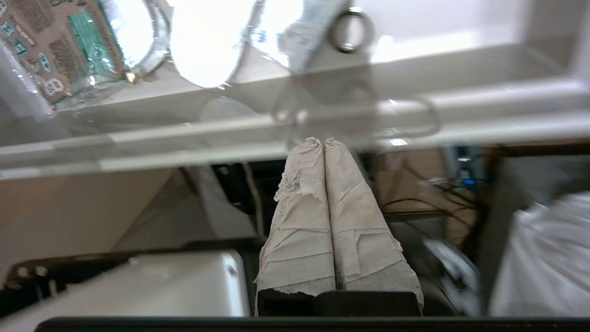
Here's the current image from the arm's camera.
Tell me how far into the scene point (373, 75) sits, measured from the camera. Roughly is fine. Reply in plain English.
Maybe 18 inches.
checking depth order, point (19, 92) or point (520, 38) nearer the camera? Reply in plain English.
Point (520, 38) is closer to the camera.
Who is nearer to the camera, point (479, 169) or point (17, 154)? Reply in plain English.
Looks like point (17, 154).
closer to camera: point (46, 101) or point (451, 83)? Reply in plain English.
The nearer one is point (451, 83).
